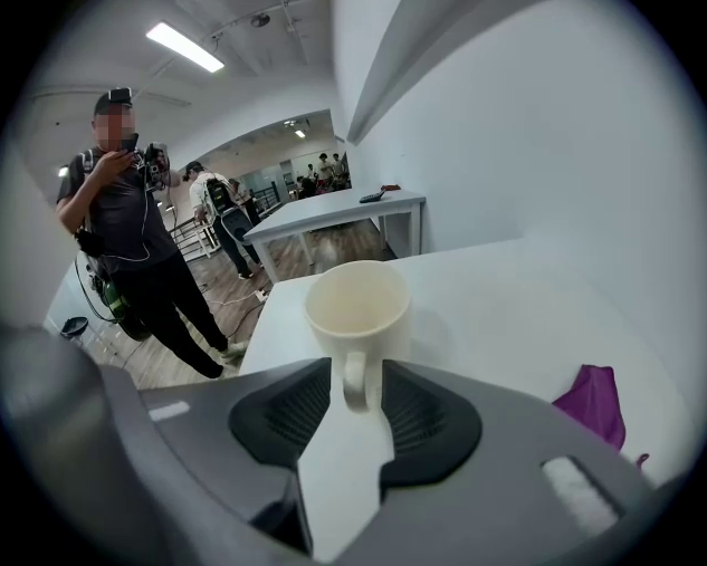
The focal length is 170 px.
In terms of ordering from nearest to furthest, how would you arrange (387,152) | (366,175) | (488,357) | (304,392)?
1. (304,392)
2. (488,357)
3. (387,152)
4. (366,175)

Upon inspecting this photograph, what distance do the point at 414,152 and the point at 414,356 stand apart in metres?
0.975

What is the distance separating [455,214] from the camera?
56.8 centimetres

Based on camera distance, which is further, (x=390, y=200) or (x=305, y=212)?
(x=305, y=212)

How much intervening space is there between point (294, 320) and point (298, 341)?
3.8 centimetres

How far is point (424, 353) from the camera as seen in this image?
163 mm

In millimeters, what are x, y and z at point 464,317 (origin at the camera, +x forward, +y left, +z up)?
(187, -138, -44)

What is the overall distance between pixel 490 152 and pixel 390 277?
513 mm

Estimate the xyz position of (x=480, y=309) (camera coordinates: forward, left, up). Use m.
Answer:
(0.189, -0.167, -0.037)

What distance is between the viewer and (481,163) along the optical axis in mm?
351

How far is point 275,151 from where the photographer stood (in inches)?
131.60

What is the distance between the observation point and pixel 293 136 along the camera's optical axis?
3.179 metres

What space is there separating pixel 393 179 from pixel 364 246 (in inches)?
40.59

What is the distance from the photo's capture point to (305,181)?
3.759m

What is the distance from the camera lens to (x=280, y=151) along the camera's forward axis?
3.365 meters

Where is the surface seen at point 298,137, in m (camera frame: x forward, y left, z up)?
(3.217, 1.359, 3.526)

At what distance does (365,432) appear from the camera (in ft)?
0.380

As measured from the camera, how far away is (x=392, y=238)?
159.9 cm

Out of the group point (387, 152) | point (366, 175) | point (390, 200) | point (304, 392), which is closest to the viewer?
point (304, 392)

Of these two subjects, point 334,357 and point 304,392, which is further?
point 334,357

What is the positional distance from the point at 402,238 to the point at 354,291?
1251 mm

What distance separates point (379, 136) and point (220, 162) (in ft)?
15.561

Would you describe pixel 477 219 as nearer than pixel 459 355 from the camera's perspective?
No
